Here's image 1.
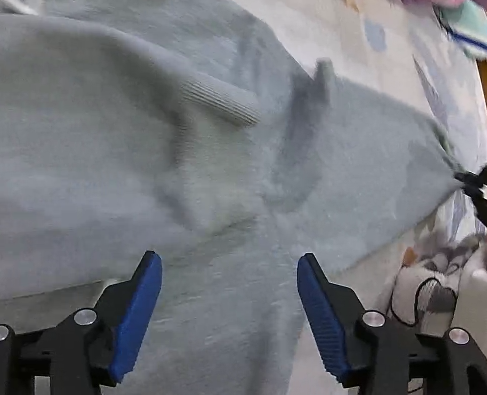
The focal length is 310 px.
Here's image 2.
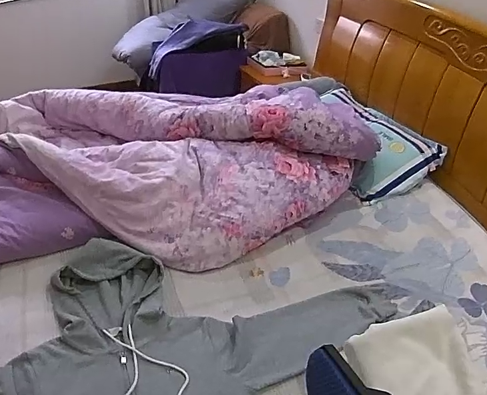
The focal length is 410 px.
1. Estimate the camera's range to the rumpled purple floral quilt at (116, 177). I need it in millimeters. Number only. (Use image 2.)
1022
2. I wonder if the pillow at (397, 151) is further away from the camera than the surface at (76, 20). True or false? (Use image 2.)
False
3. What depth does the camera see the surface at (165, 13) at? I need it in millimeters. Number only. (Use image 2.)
2679
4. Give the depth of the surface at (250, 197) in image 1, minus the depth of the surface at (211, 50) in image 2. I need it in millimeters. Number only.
-2086
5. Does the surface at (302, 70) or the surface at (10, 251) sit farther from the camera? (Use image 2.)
surface at (302, 70)
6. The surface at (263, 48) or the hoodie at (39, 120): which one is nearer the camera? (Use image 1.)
hoodie at (39, 120)
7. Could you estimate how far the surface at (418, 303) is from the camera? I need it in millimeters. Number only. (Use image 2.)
963
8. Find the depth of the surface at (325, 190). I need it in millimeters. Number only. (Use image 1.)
261
